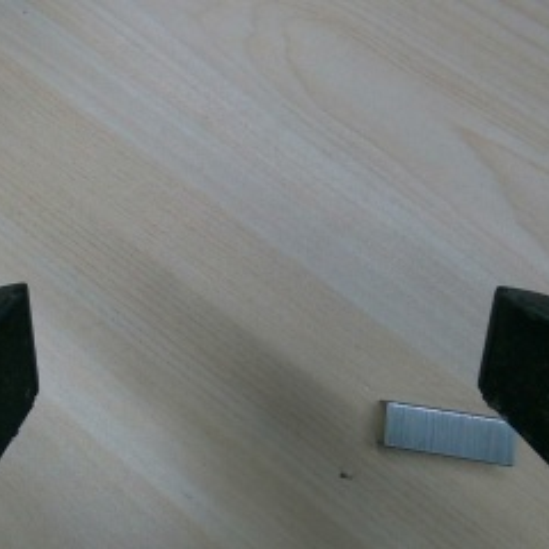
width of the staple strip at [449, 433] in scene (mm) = 12
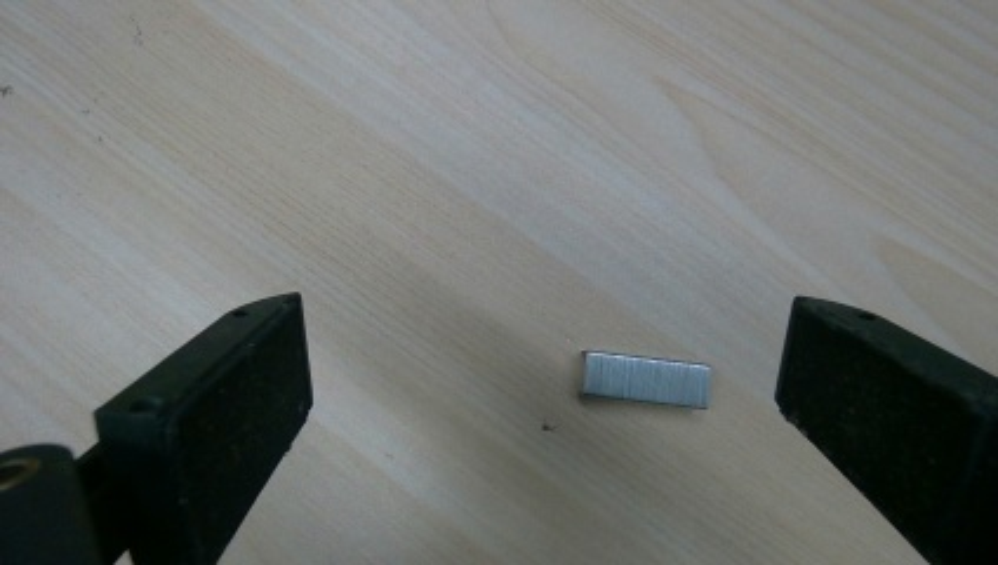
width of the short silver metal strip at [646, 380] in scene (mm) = 12
